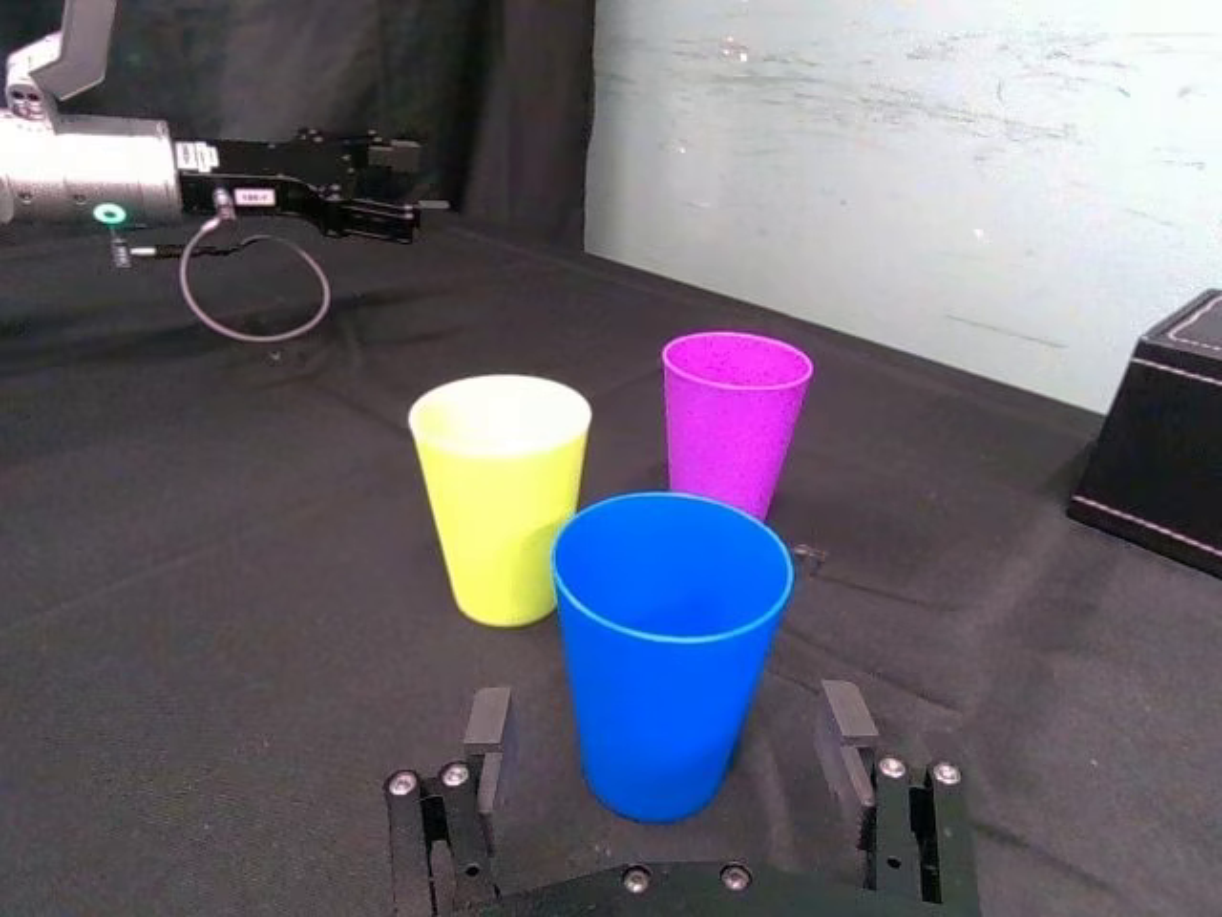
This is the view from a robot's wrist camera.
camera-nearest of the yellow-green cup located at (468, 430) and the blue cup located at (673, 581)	blue cup
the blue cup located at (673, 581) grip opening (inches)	2.1
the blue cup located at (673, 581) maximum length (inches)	3.7
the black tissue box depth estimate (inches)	13.4
